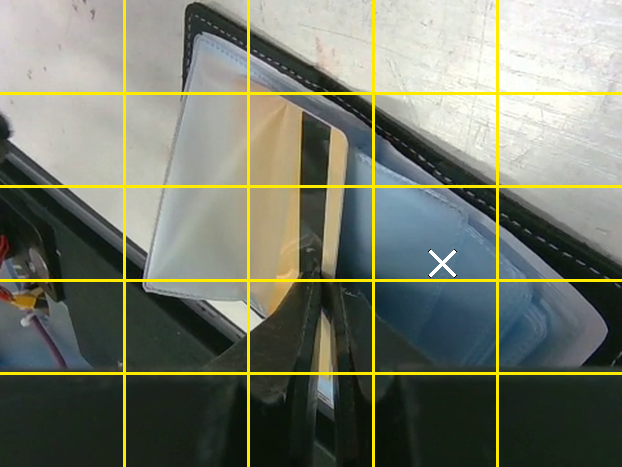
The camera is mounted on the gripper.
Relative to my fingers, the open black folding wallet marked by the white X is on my right.
